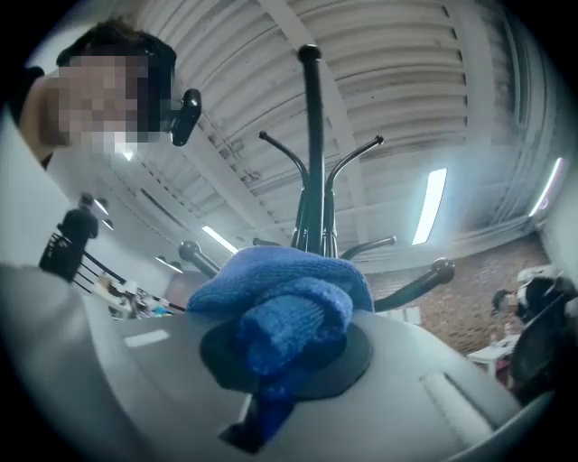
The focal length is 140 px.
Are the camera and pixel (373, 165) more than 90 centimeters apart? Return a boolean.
True
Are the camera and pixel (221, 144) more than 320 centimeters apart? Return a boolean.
False
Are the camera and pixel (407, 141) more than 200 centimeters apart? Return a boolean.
False
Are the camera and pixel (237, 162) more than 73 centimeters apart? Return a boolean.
True
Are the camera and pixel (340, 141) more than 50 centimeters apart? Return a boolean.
True
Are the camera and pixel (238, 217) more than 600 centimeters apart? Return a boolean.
False
